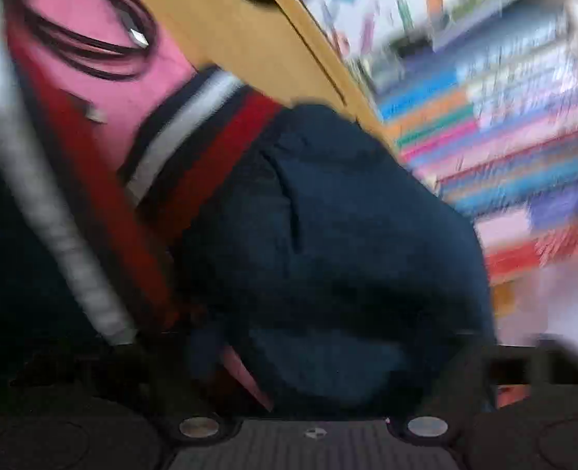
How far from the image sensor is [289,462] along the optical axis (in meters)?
0.050

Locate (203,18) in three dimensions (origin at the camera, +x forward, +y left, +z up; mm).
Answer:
(201, 52, 125)

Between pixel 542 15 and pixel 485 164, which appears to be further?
pixel 485 164

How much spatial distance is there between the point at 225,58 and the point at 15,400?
0.684 ft

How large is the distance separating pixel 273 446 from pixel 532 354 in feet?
0.204

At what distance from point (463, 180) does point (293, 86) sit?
0.509ft

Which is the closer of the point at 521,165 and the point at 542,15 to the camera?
the point at 542,15

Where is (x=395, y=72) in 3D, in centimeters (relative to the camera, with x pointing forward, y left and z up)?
(22.8, -6.7, 10.4)

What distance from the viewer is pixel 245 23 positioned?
20.3cm

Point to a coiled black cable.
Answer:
[84,20]

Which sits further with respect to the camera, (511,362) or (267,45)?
(267,45)

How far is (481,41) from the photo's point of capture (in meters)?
0.220

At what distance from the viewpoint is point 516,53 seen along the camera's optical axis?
8.51 inches

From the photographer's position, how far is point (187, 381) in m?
0.072

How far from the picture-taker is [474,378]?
69mm

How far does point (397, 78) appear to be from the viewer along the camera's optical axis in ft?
0.759

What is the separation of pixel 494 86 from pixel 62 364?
28.1cm

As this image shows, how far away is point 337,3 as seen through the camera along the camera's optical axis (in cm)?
19.8
